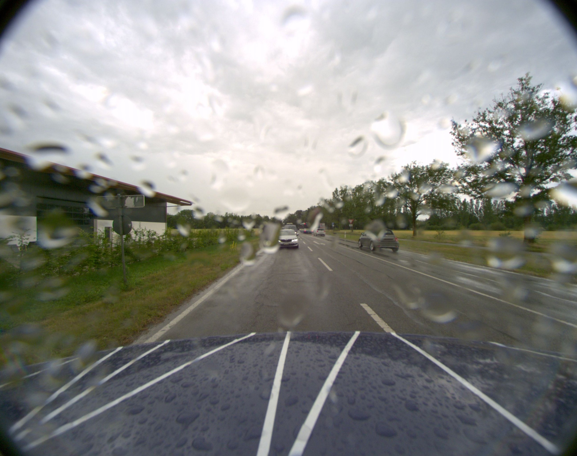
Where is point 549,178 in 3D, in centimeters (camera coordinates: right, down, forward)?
(1888, -378, 1474)

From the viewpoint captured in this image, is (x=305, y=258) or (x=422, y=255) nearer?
(x=305, y=258)

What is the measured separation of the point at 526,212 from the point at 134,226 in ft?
147

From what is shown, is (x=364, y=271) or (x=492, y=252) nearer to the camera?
(x=364, y=271)

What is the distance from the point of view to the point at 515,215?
1606 centimetres

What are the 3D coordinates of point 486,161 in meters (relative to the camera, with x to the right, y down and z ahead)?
(14.84, -5.16, 15.23)

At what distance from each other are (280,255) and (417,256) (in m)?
7.43

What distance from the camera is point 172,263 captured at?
10889 millimetres

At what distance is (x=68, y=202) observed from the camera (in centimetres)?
2229

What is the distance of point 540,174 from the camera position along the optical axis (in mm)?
13940

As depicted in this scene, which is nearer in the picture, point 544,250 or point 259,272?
point 259,272

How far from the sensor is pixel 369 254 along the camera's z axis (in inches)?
474

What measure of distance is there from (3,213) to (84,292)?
21046 millimetres

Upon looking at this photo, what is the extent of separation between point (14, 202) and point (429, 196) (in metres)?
44.7

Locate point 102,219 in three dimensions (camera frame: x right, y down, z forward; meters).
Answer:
(-23.89, -1.41, 25.91)

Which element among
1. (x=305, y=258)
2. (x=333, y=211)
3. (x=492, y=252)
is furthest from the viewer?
(x=333, y=211)

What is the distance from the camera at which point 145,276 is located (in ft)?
27.3

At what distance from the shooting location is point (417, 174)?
27.3 metres

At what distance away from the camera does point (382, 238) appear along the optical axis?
11726 mm

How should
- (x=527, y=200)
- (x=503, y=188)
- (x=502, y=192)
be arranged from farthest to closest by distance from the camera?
(x=502, y=192), (x=503, y=188), (x=527, y=200)

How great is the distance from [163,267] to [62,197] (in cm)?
2170

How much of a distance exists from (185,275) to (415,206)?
99.6 feet

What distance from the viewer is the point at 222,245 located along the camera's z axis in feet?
70.0
